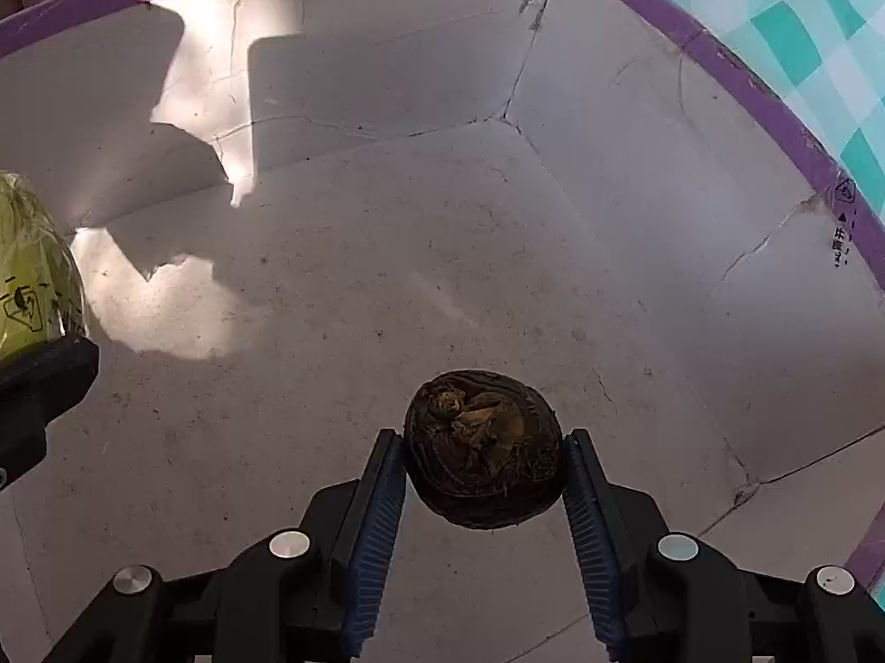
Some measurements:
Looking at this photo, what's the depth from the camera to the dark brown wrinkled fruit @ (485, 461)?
Estimated at 10.8 centimetres.
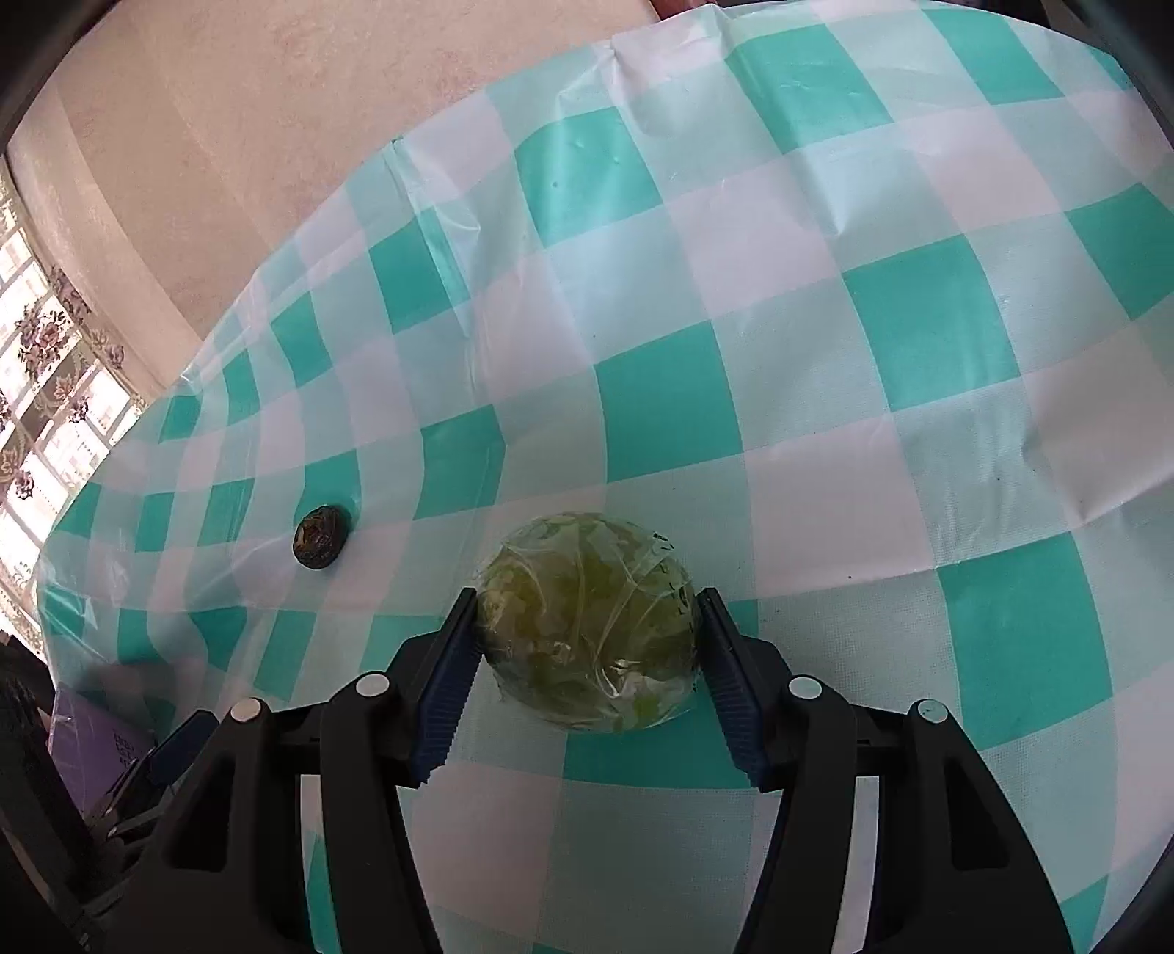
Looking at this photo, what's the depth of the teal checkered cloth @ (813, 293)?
Estimated at 14.4 centimetres.
